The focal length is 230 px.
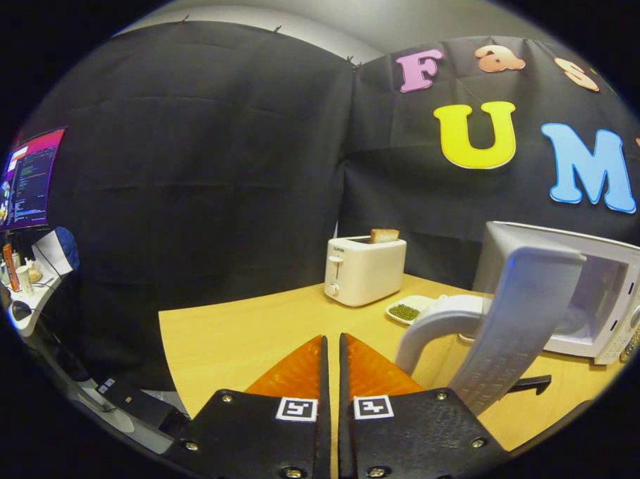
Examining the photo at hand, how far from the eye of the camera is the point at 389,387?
80mm

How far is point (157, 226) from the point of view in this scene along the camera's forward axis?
1.975ft

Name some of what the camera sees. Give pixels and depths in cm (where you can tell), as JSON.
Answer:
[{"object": "microwave", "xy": [610, 294]}, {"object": "toaster", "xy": [364, 269], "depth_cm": 49.9}, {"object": "worktop", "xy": [243, 335], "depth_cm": 36.2}]

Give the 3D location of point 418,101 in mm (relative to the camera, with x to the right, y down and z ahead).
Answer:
(389, -656, 716)

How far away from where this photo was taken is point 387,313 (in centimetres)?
45.6

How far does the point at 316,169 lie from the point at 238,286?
2.029 ft

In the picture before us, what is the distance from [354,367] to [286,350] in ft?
0.898

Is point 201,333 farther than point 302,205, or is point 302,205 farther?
point 302,205

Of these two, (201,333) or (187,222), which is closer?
(201,333)

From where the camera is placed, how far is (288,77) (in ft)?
2.468

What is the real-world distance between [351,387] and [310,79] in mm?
1175

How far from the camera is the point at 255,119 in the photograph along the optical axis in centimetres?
72.7

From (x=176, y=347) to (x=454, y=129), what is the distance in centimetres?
100.9

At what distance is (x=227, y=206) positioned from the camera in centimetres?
73.8

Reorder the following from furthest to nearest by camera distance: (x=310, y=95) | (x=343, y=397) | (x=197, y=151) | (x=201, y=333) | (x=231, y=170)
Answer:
(x=310, y=95) → (x=231, y=170) → (x=197, y=151) → (x=201, y=333) → (x=343, y=397)

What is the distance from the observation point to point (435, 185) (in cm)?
70.7

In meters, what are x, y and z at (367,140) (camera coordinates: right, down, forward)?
(0.203, -0.506, 0.924)

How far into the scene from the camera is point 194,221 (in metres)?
0.677
